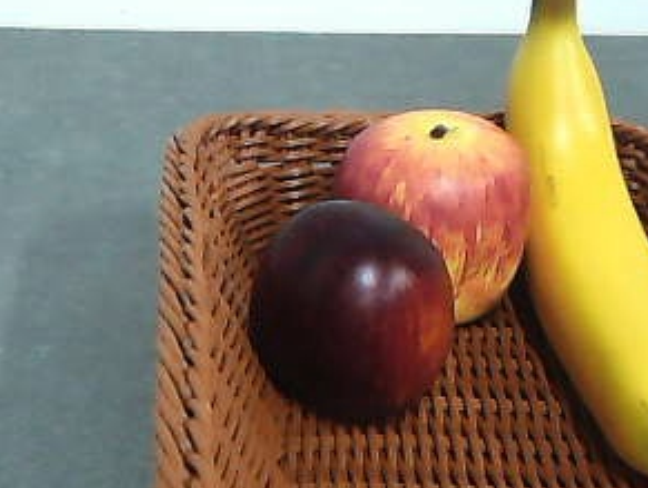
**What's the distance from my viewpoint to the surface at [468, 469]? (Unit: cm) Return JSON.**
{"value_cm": 31.4}

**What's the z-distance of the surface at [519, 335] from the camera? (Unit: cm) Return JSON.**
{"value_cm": 38.2}

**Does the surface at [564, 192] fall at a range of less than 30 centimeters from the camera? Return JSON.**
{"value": false}

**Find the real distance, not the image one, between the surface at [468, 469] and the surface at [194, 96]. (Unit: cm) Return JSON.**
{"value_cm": 35.1}

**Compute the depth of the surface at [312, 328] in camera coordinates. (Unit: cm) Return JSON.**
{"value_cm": 30.5}

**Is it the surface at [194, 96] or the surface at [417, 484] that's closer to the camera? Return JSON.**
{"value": "surface at [417, 484]"}

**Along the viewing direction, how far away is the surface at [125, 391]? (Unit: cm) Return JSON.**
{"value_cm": 34.3}

